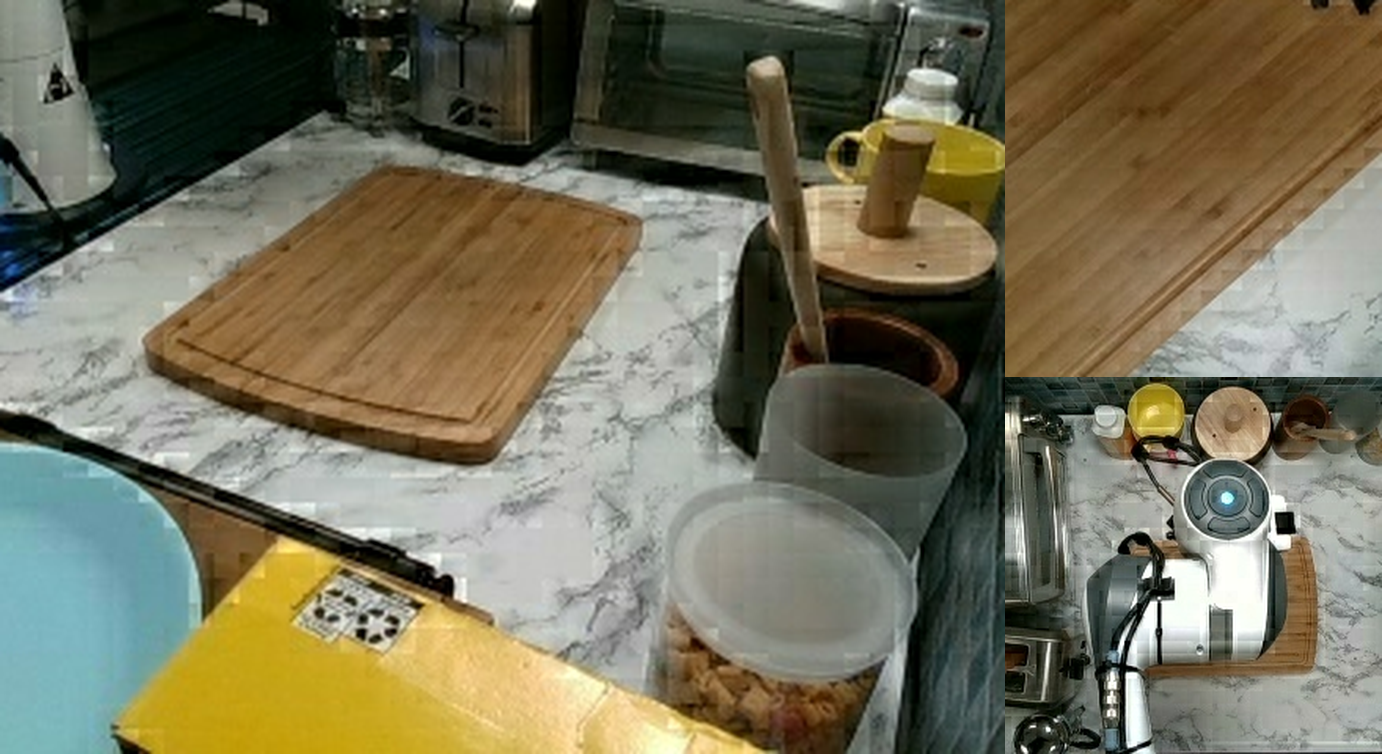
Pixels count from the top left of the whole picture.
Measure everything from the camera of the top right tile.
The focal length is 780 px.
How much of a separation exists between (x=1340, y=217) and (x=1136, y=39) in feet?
0.527

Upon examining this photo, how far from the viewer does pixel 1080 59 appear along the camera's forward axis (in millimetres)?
464

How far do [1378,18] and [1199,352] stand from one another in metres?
0.223

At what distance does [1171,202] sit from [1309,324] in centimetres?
10.6

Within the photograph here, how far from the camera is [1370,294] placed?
460 millimetres

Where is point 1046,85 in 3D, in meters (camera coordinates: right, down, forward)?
(-0.087, -0.061, 0.463)

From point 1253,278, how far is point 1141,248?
67 millimetres

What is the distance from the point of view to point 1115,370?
0.449 metres

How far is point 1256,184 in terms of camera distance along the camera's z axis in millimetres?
456

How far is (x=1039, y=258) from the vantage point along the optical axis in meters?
0.453

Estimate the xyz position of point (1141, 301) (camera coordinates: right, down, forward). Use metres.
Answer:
(-0.030, 0.064, 0.451)

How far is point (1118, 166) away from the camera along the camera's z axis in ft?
1.500

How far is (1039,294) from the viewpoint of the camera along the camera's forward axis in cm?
45.1

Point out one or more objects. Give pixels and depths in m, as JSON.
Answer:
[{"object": "bamboo cutting board", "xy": [1085, 136], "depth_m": 0.459}]

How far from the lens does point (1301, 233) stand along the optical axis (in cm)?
46.2
